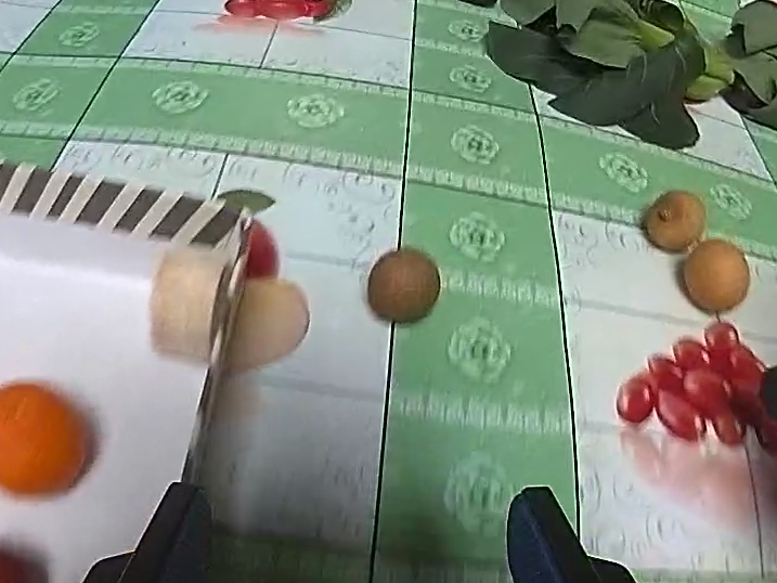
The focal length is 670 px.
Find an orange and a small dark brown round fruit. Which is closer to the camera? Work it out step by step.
Orange: pixel (30, 439), depth ≈ 14.7 cm
Small dark brown round fruit: pixel (404, 283), depth ≈ 19.9 cm
Compare the depths: 14.7 < 19.9
Closer: orange
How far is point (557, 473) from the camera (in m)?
0.189
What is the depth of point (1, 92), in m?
0.257
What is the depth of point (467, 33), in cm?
32.2
